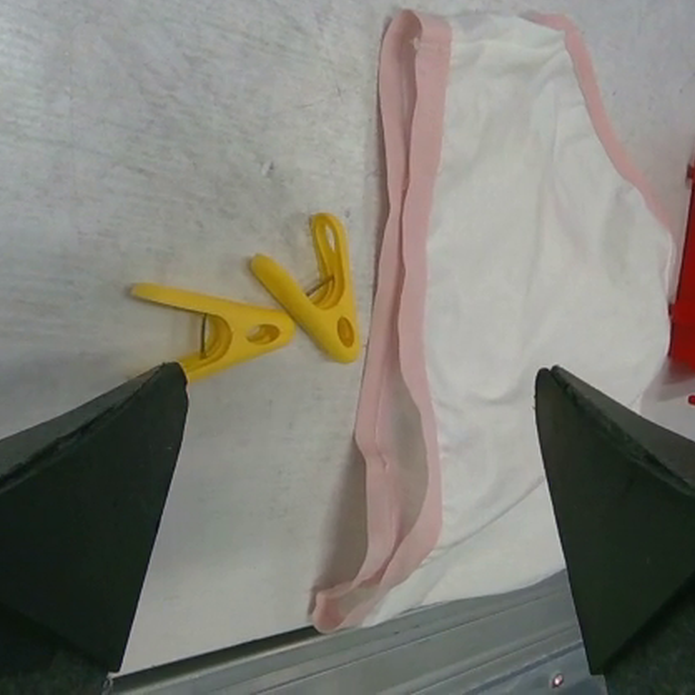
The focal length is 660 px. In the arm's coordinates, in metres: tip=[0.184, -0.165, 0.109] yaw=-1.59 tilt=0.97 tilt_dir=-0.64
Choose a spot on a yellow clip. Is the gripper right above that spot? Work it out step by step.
Yellow clip: at (246, 330)
Where the gripper would land: (200, 323)
Offset right in the image ≈ 0.012 m
Offset up in the image ≈ -0.002 m
Image right, in the arm's axes = (cos(yaw), sin(yaw)) = (cos(-1.59), sin(-1.59)) = (-0.019, -1.000)
Image up, in the arm's axes = (-sin(yaw), cos(yaw)) = (1.000, -0.019)
Move = offset right * image right + offset up * image up = 0.012 * (-0.019, -1.000) + (-0.002) * (1.000, -0.019) = (-0.002, -0.012) m
Goal = tip + move = (0.184, -0.165) + (-0.002, -0.012) = (0.182, -0.177) m
Length of the move = sqrt((-0.002)^2 + (-0.012)^2) = 0.012 m
Lined up (within 0.02 m)? 0.012 < 0.02, so yes
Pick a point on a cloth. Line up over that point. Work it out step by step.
Cloth: at (527, 258)
Where the gripper would land: (200, 323)
Offset right in the image ≈ 0.171 m
Offset up in the image ≈ 0.014 m
Image right, in the arm's axes = (cos(yaw), sin(yaw)) = (cos(-1.59), sin(-1.59)) = (-0.019, -1.000)
Image up, in the arm's axes = (-sin(yaw), cos(yaw)) = (1.000, -0.019)
Move = offset right * image right + offset up * image up = 0.171 * (-0.019, -1.000) + 0.014 * (1.000, -0.019) = (0.011, -0.171) m
Goal = tip + move = (0.184, -0.165) + (0.011, -0.171) = (0.195, -0.336) m
Length of the move = sqrt(0.011^2 + (-0.171)^2) = 0.171 m
Lined up already (within 0.02 m)? 0.171 >= 0.02, so no
